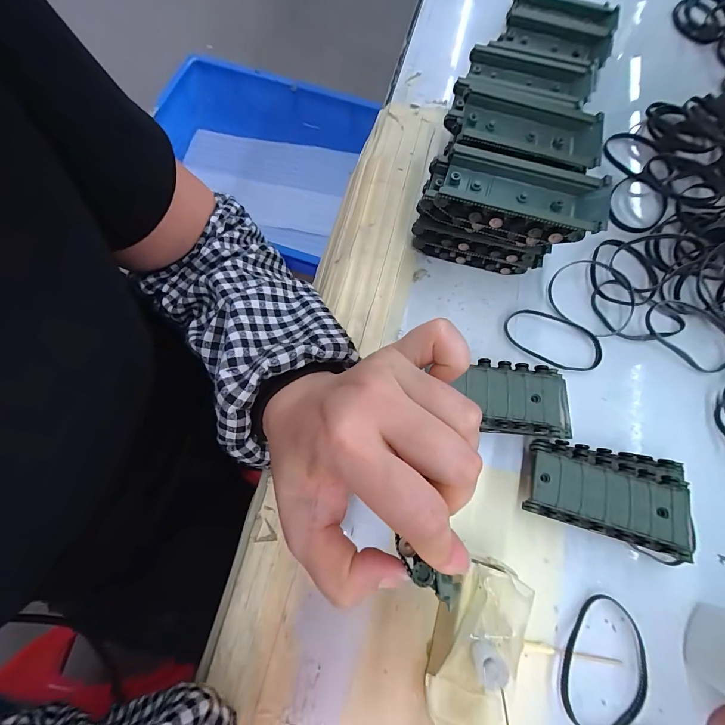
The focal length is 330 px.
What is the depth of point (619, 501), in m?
0.195
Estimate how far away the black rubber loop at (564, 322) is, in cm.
25.4
